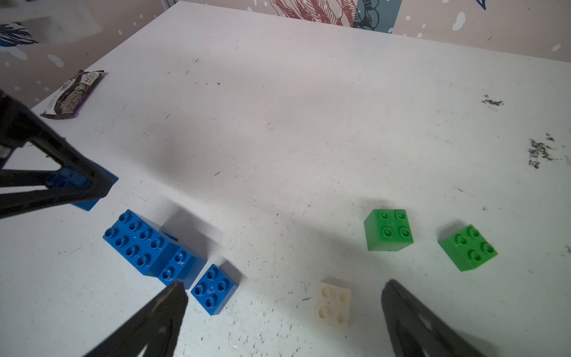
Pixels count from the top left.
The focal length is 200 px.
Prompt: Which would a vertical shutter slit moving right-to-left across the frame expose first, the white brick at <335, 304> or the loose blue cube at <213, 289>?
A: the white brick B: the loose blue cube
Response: A

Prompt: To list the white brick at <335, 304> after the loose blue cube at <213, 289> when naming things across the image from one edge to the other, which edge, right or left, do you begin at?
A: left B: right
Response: A

